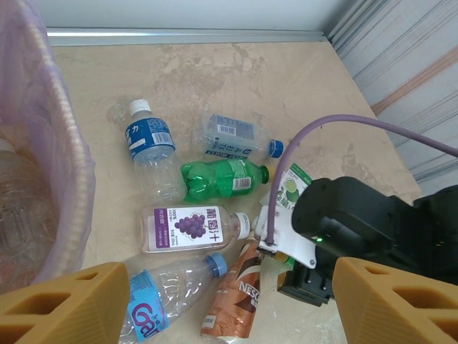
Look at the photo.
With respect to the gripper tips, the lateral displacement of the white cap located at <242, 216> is 2 cm to the right.
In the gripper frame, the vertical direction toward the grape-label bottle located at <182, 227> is down.
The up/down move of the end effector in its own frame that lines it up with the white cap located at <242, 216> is 17 cm down.
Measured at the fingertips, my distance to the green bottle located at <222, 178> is 32 cm.
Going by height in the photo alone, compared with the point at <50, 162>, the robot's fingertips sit lower.
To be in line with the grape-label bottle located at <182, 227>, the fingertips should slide 6 cm to the left.
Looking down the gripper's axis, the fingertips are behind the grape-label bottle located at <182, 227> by 23 cm.
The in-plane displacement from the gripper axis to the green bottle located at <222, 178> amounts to 1 cm to the left and 12 cm down.
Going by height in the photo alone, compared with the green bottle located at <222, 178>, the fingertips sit lower.
